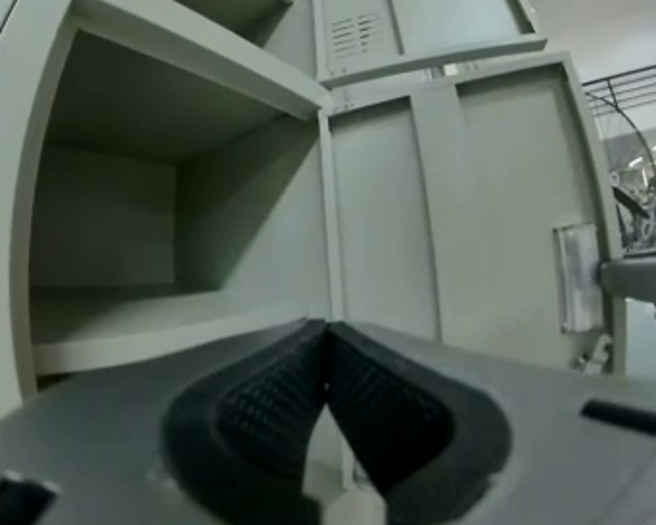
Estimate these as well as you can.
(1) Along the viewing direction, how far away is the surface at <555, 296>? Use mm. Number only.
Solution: 240
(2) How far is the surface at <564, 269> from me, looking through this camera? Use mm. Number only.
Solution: 220
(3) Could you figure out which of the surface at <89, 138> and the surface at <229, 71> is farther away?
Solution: surface at <89, 138>
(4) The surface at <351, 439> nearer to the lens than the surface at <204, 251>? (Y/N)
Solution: Y.
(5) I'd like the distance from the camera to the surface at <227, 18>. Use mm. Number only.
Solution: 329
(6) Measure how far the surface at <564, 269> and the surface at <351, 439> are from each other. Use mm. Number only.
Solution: 234
